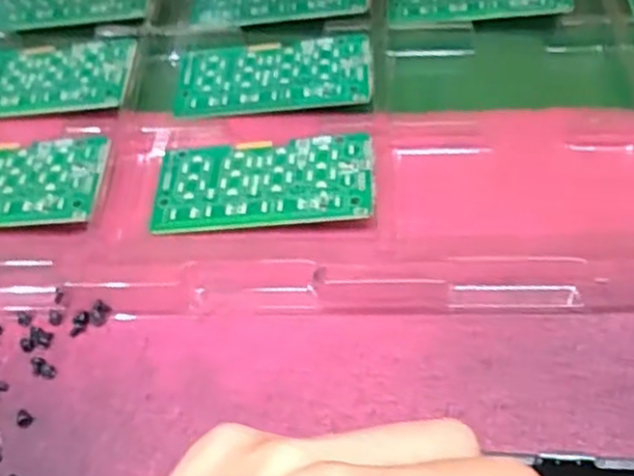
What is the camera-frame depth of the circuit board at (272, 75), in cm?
35.8
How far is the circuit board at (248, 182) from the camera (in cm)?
32.1
